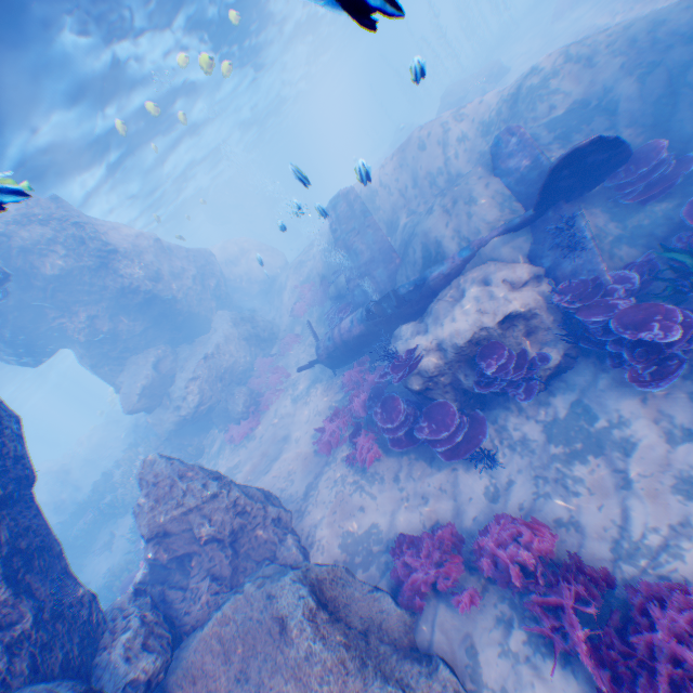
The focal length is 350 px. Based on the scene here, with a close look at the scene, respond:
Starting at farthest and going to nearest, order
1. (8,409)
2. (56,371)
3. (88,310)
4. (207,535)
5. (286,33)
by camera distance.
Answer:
(56,371), (286,33), (88,310), (207,535), (8,409)

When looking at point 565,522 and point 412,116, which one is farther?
point 412,116

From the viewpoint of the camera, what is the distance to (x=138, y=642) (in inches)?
213

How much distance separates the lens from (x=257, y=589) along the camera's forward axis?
6434 millimetres

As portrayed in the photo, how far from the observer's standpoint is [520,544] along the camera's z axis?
6.29 metres

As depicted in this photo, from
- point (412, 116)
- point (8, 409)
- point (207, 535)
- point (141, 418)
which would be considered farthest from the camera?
point (412, 116)

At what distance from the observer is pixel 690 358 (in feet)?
20.0

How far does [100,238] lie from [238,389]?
8.93 metres

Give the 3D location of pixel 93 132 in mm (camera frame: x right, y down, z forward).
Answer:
(-11082, -9374, 15188)

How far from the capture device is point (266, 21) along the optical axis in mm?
21188

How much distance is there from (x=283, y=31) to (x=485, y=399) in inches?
1176

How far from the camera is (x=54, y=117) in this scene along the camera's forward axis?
12.5m

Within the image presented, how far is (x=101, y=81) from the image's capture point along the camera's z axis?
43.1ft

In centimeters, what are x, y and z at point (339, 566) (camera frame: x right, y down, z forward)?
(-14, 423, 665)

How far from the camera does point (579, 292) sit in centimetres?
735

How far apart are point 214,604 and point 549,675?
235 inches

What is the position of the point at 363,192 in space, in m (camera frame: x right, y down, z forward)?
(0.80, -7.33, 16.45)

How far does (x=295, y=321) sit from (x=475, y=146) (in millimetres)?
12923

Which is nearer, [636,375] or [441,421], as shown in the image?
[636,375]

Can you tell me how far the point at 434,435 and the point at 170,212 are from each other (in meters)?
40.6

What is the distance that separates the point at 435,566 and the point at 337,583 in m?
1.90

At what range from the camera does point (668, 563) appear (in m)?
4.87

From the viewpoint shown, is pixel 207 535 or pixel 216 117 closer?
pixel 207 535
